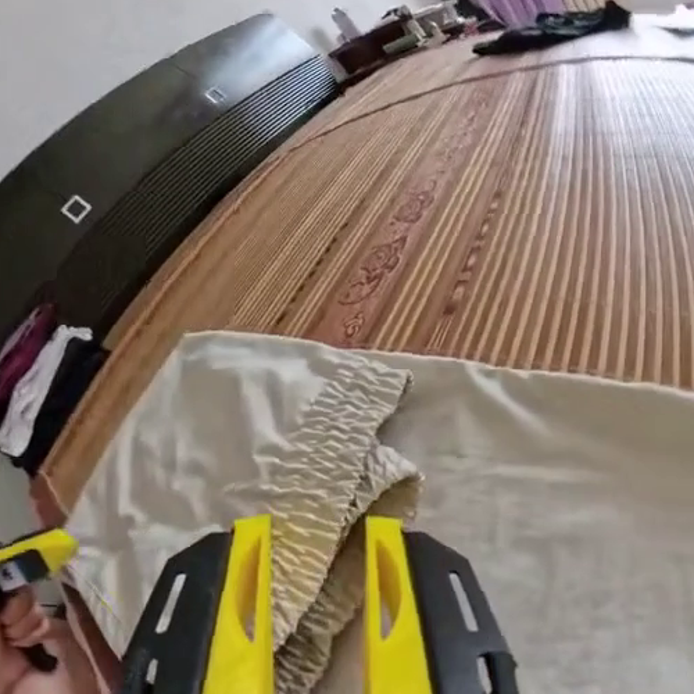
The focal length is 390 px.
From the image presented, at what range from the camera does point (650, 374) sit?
329 mm

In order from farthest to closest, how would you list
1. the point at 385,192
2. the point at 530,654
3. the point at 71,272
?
1. the point at 71,272
2. the point at 385,192
3. the point at 530,654

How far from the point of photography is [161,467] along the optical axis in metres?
0.56

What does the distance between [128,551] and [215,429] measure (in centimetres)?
23.9

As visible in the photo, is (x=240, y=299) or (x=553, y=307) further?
(x=240, y=299)

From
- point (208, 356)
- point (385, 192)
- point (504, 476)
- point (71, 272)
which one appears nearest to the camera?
point (504, 476)

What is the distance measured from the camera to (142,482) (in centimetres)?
56.9

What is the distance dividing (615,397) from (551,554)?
6.00 inches

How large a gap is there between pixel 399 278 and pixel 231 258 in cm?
77.8

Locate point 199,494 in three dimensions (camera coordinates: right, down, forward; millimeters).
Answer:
(-199, 189, 472)

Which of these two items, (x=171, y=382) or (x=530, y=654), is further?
(x=171, y=382)

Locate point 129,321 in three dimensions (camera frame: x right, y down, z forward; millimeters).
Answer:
(-956, -166, 1626)

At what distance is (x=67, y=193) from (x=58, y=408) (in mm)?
1553

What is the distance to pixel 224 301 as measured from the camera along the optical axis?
3.458ft

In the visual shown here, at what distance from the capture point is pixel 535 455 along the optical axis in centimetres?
31.4

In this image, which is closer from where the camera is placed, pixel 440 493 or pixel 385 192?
pixel 440 493

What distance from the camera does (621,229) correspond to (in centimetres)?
48.6

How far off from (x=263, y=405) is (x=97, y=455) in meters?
0.74

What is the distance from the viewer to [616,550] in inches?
8.82

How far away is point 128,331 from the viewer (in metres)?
1.51

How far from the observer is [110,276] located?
2211 mm

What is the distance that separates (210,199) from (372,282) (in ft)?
7.99

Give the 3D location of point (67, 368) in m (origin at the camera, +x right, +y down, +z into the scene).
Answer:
(-1.113, 0.011, 1.351)
